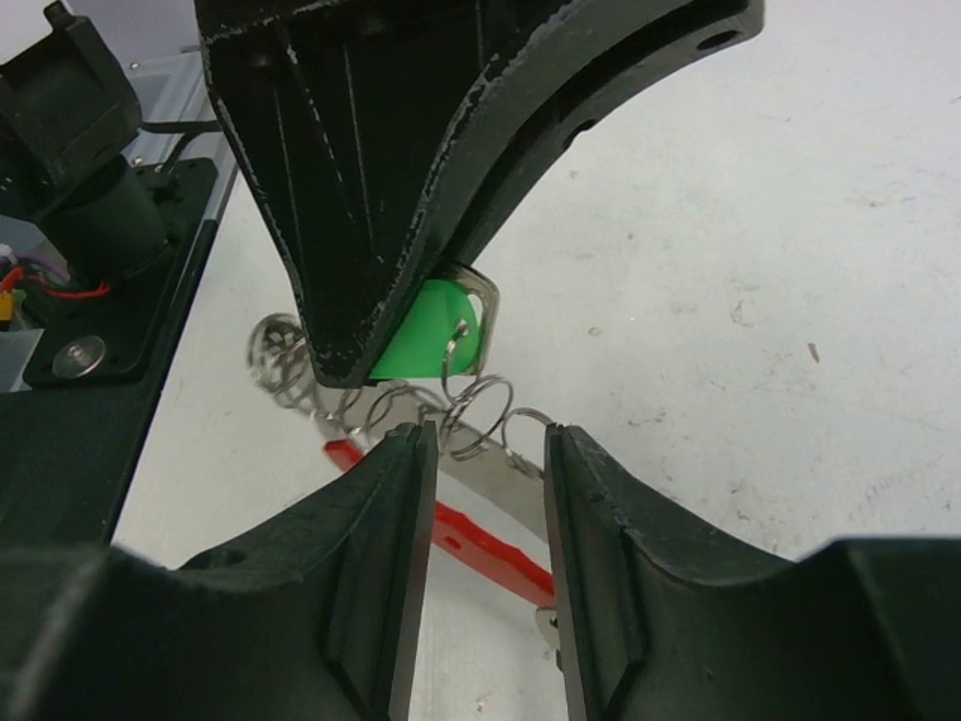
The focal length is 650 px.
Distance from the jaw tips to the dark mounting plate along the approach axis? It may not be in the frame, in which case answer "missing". 99 millimeters
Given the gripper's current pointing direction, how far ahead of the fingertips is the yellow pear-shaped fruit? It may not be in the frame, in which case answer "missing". missing
